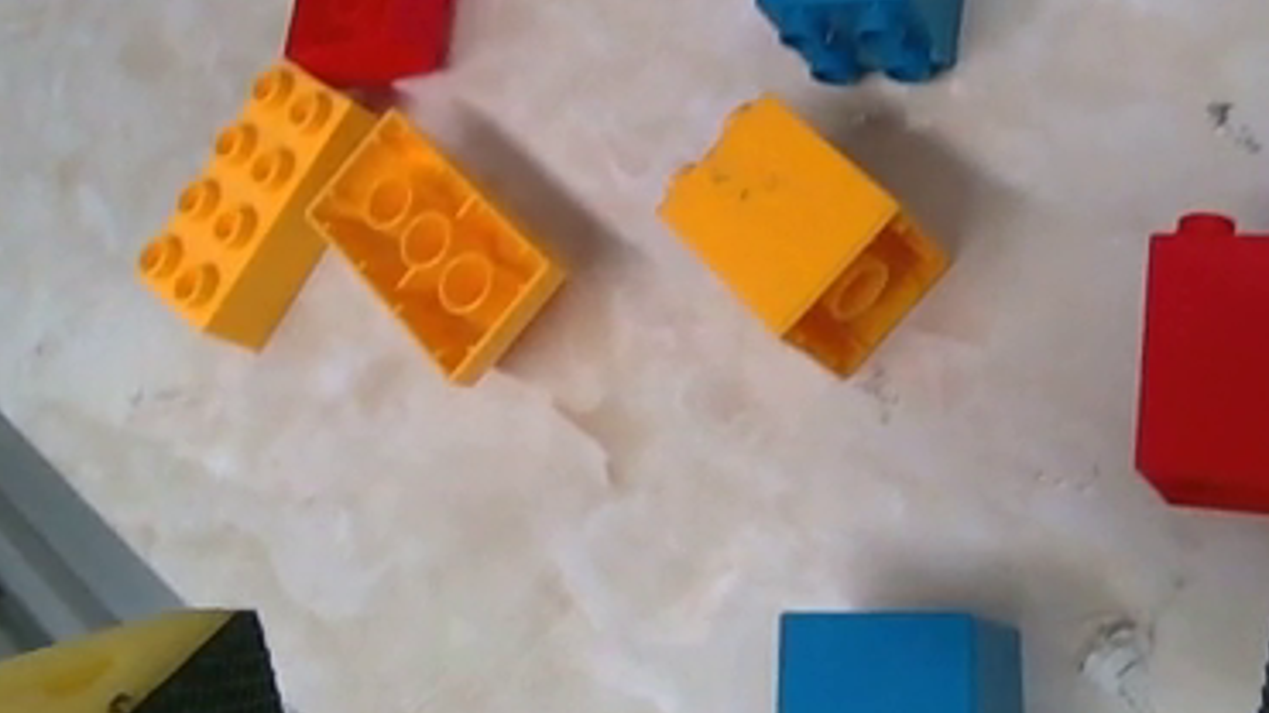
- Would the claim 'the red lego at pixel 1256,317 sits to the left of the yellow brick at pixel 776,207 from the camera's view' be a mistake?
1) yes 2) no
- 1) yes
- Compared with the yellow brick at pixel 776,207, does the red lego at pixel 1256,317 have more room between it and the photo's top edge?
1) no 2) yes
- 2) yes
- Which way should I push the red lego at pixel 1256,317 to get it closer to the yellow brick at pixel 776,207: right or left, from the camera's view?
1) right 2) left
- 2) left
